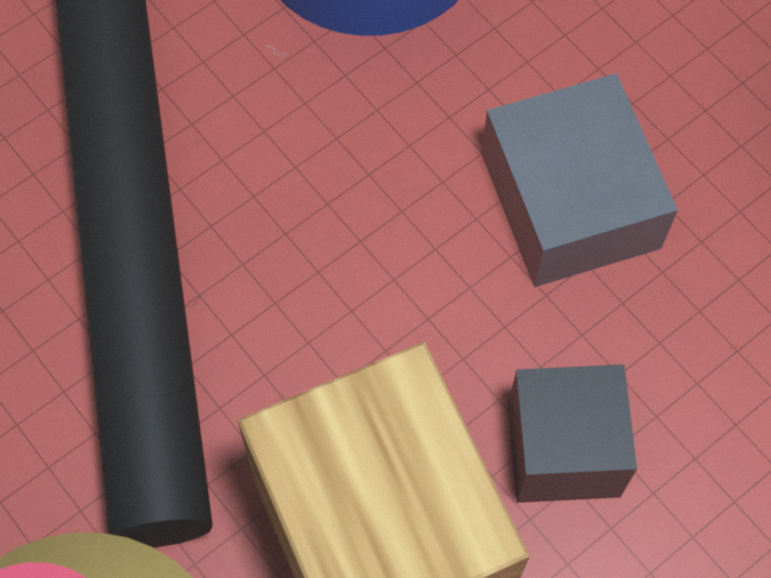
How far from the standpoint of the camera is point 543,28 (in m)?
0.430

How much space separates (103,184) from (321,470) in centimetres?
10.7

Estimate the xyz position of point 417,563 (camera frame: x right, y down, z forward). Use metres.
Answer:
(0.007, 0.058, 0.313)

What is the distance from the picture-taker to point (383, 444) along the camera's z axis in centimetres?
32.3

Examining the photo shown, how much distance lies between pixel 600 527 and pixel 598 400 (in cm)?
3.6

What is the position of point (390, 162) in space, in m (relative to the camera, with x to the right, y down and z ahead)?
(0.001, -0.035, 0.413)

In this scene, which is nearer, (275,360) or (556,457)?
(556,457)

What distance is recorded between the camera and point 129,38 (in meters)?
0.401

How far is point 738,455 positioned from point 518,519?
5.9cm

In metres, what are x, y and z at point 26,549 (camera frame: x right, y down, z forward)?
(-0.067, 0.049, 0.277)

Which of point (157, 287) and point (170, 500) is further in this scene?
point (157, 287)

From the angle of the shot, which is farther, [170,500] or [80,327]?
[80,327]

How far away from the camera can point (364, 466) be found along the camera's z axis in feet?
1.053

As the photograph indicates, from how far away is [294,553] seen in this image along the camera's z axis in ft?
1.031

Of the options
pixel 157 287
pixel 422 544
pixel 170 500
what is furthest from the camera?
pixel 157 287

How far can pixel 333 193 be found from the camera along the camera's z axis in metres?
0.409

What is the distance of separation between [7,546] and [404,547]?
0.373 feet

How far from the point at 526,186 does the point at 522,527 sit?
87 millimetres

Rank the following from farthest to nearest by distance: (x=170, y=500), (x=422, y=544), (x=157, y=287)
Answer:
1. (x=157, y=287)
2. (x=170, y=500)
3. (x=422, y=544)

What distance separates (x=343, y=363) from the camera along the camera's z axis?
39.0 centimetres

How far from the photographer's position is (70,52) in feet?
1.314

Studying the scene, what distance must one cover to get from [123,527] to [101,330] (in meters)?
0.051

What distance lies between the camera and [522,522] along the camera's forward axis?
1.226 ft
